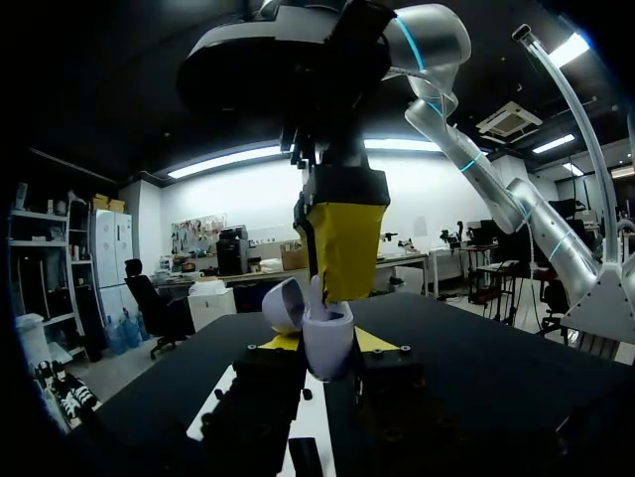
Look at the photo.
farther from camera: the spot at pixel <470, 269> than the spot at pixel <179, 256>? Answer: No.
How far does the camera sit from the spot at pixel <401, 163> in feet? Answer: 10.6 ft.
Of the spot at pixel <429, 172> and the spot at pixel <233, 307>, which has the smaller depth? Answer: The spot at pixel <233, 307>.
What distance is the spot at pixel <264, 207> from the camera at in feet? Answer: 9.9 ft.
Tell me the distance from the viewpoint to the spot at pixel <271, 283>. In feet, please. Answer: 9.0 ft.
distance the spot at pixel <233, 307> and the spot at pixel <264, 207>
In feet, please. Answer: 5.2 ft.
Between the spot at pixel <429, 172> and the spot at pixel <271, 283>, how far is it in feet? Answer: 10.4 ft.
